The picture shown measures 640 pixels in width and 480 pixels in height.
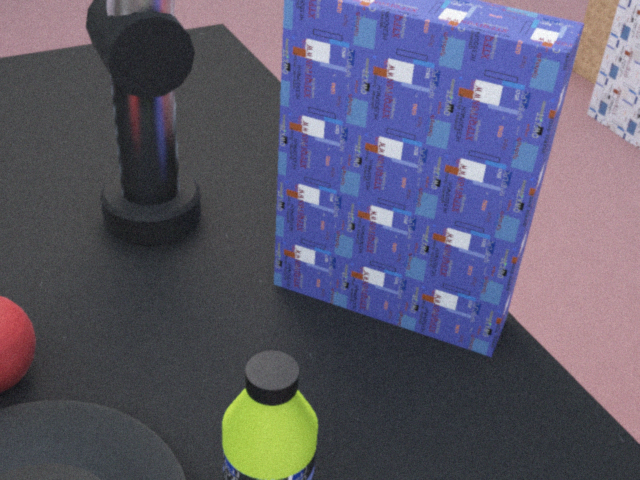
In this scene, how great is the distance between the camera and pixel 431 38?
1.880ft

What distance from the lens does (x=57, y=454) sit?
59.9cm

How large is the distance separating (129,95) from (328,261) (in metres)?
0.219

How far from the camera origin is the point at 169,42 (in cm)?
68.8

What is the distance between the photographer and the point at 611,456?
635 mm

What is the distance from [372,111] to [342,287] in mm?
175

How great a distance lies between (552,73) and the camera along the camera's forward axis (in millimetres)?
553

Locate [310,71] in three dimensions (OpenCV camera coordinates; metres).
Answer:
(-0.007, -0.124, 0.626)

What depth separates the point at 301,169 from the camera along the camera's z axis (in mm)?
680

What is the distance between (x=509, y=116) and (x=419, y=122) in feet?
0.215

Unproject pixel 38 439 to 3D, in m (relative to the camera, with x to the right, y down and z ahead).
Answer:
(-0.199, 0.141, 0.603)

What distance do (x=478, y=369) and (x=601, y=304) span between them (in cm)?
157.4

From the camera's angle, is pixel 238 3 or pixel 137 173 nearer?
pixel 137 173

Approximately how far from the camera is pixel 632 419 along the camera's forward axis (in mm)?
1861

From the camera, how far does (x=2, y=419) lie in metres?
0.606

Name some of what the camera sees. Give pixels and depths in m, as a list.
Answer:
- box (415, 156): 0.630 m

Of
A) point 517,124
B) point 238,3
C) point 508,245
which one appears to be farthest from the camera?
point 238,3

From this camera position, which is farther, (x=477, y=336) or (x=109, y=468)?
(x=477, y=336)
